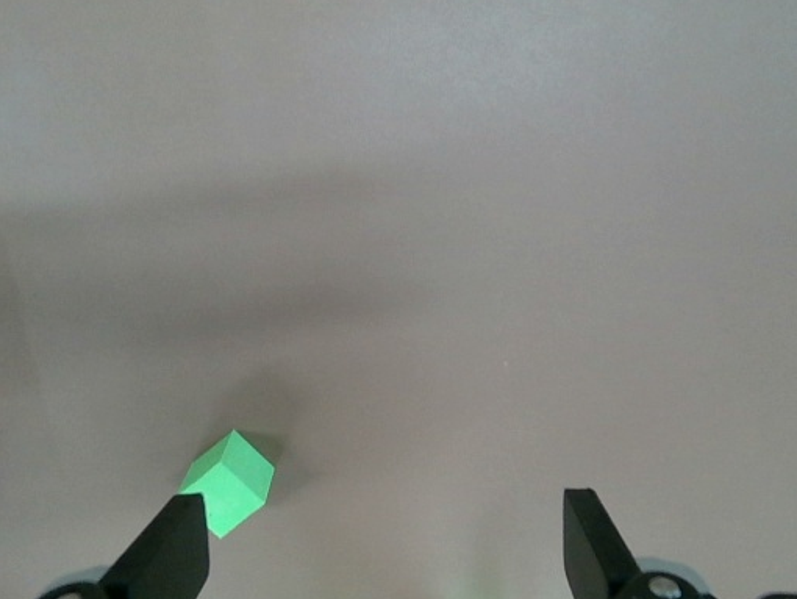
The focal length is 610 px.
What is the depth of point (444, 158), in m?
0.555
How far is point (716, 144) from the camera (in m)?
0.567
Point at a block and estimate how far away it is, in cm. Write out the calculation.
Position in the image: (232, 474)
Opposite edges: (205, 452), (253, 512)
Size in pixels = √((253 − 205)² + (512 − 452)²) = 77 px
Real size ≈ 7.7 cm
Depth = focal length × real size ÷ size in pixels = 610 × 7.7 ÷ 77 = 61.0 cm
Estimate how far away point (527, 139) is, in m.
0.555
